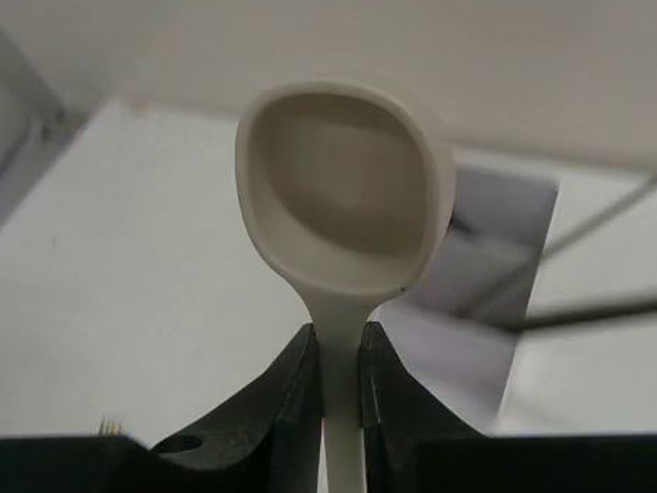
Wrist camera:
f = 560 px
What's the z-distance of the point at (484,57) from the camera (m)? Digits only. 0.464
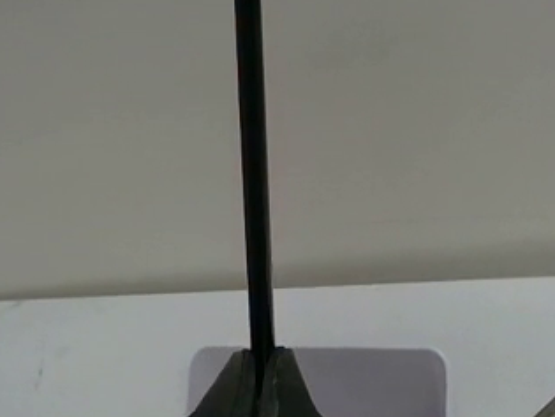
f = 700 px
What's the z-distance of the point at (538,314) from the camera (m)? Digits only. 0.375
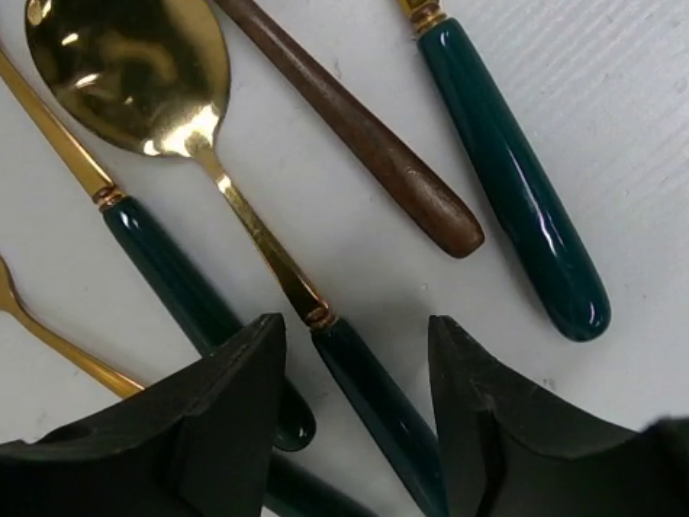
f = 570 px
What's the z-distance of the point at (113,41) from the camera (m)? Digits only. 0.134
